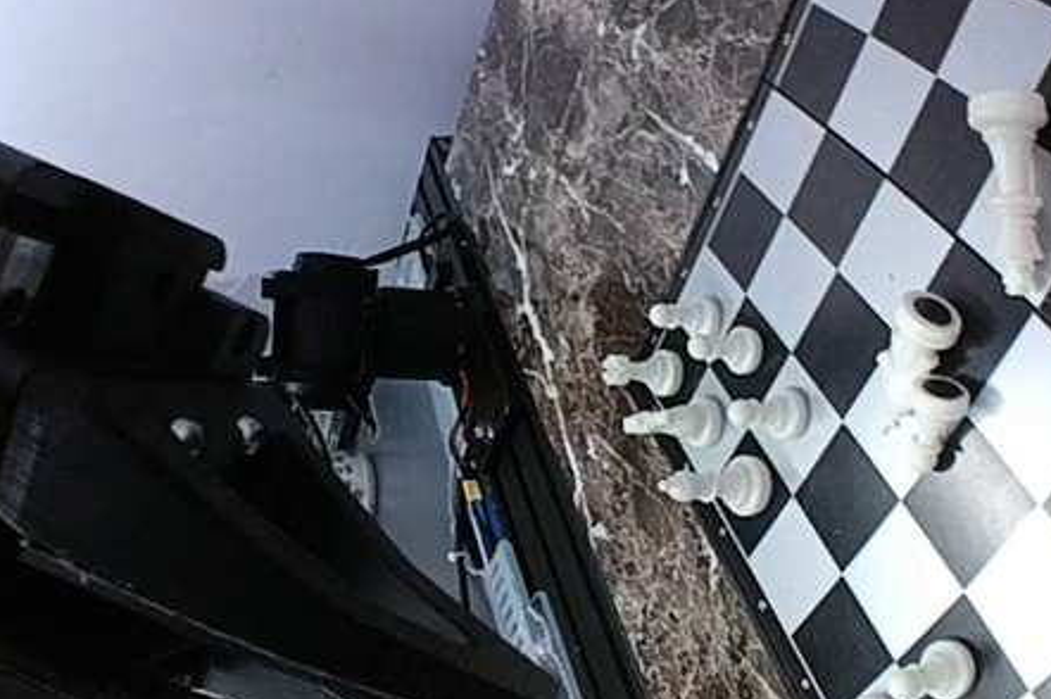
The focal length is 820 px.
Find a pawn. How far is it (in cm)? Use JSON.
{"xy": [743, 345], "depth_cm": 26.1}
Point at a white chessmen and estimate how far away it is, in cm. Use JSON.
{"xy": [1007, 117], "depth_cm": 15.7}
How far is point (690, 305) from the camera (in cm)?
29.1
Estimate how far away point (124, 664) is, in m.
0.09
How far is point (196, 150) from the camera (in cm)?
63.3
